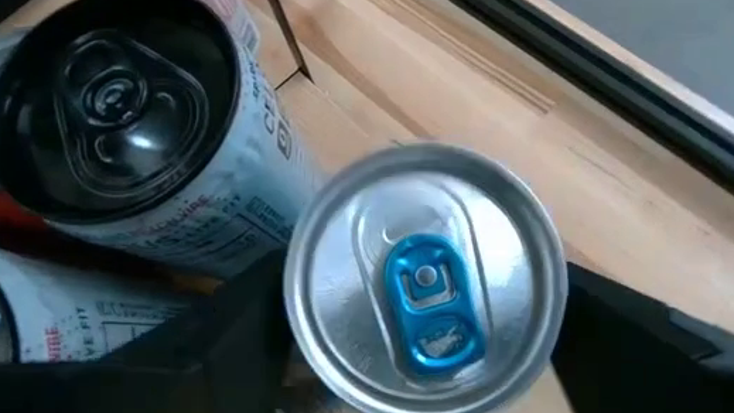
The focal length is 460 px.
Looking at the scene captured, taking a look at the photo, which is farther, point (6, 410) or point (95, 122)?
point (95, 122)

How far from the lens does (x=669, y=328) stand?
67 millimetres

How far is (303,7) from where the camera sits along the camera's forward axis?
335mm

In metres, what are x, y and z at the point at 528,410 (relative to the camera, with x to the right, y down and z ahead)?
(0.073, 0.093, 0.209)

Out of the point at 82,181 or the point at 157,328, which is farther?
the point at 82,181

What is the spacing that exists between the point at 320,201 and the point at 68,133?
0.177ft

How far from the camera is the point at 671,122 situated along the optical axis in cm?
26.5

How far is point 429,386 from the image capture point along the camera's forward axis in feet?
0.27

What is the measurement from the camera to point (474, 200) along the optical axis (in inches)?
3.49

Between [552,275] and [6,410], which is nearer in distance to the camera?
[6,410]

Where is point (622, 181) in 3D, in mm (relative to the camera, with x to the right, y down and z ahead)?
(156, -15, 273)

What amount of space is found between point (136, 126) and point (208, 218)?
0.02 metres

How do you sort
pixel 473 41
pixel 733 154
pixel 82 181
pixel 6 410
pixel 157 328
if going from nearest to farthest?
pixel 6 410 < pixel 157 328 < pixel 82 181 < pixel 733 154 < pixel 473 41

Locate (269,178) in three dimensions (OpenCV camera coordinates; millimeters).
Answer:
(-22, -6, 106)

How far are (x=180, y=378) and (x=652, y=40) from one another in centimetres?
147.8

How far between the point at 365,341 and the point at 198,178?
44mm

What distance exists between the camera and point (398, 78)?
1.016 ft

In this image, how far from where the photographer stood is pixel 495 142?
0.948ft

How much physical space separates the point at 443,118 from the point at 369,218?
0.732 ft

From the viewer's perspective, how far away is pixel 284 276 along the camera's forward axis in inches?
3.40

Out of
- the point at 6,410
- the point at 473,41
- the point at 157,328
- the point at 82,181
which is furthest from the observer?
the point at 473,41

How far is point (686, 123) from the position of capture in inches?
10.47

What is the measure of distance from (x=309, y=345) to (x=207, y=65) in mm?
60
